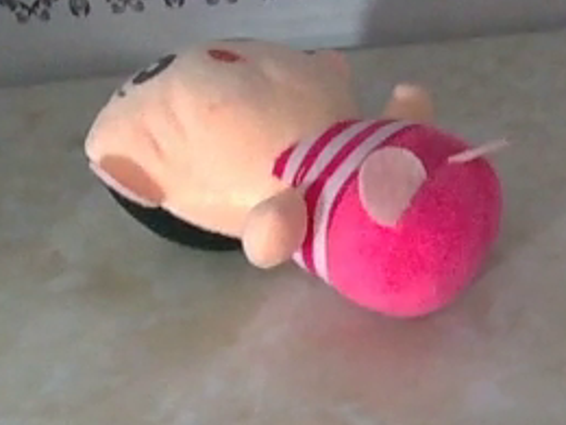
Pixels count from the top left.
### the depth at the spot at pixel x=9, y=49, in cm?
About 59.5 cm

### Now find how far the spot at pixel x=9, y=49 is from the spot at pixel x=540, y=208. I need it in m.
About 0.366 m

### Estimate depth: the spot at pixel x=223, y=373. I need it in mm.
About 350 mm

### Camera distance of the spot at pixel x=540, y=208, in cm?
About 41.7 cm

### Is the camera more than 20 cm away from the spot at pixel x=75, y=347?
Yep

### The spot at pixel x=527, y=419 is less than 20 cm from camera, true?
Nope

